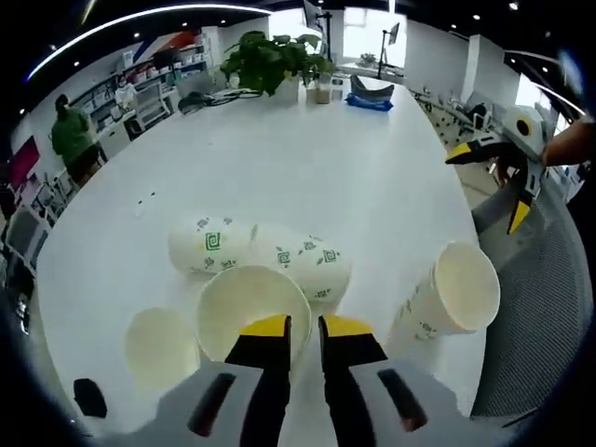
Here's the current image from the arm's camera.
**Of the single cup at (458, 291) and the spot at pixel (442, 113), which lies nearer to the camera?**
The single cup at (458, 291) is closer.

**Of the upright cup at (244, 300) and the potted plant at (275, 60), which lies nearer to the camera?**
The upright cup is closer.

**Of the spot at pixel (394, 67) and the white table at (307, 158), which lies nearer to the camera?**
The white table at (307, 158) is closer.

**Of the spot at pixel (177, 161) and the spot at pixel (333, 223), which lies nearer to the camera?**
The spot at pixel (333, 223) is closer.

**Of the spot at pixel (361, 80) and the spot at pixel (258, 231), which lies nearer to the camera?**
The spot at pixel (258, 231) is closer.

**please estimate depth for the spot at pixel (327, 144)**
The spot at pixel (327, 144) sits about 0.40 m away.

